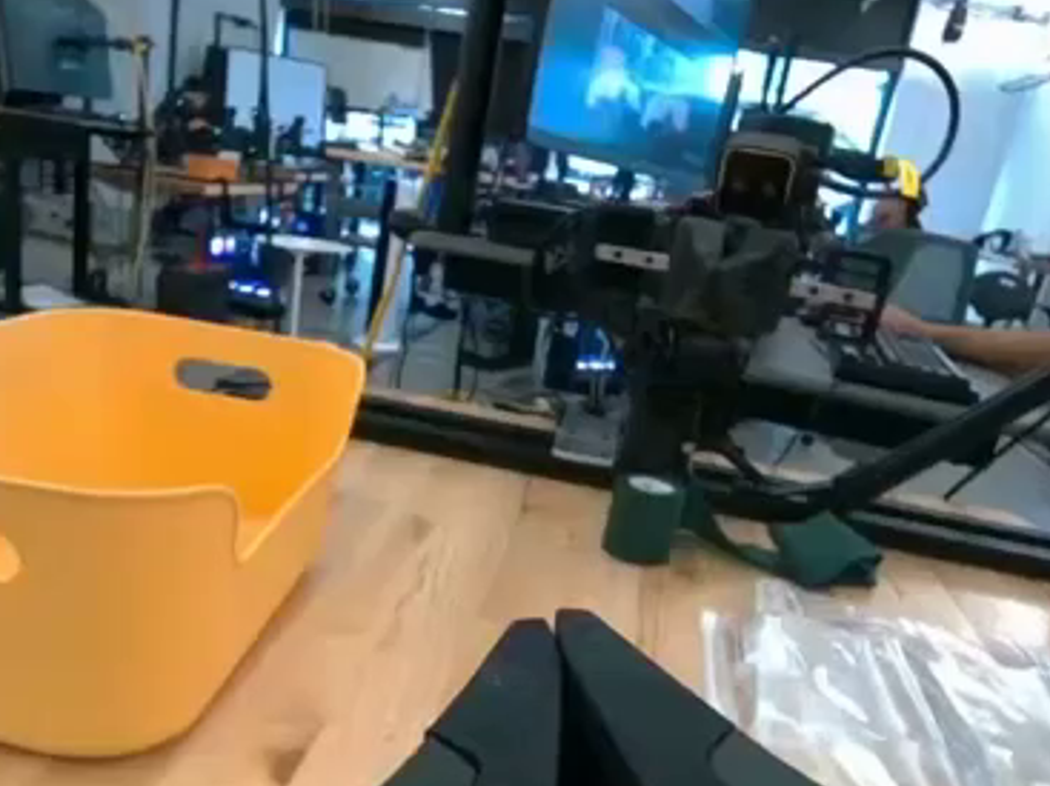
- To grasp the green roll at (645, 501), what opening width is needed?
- approximately 46 mm
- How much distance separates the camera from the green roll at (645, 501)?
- approximately 623 mm
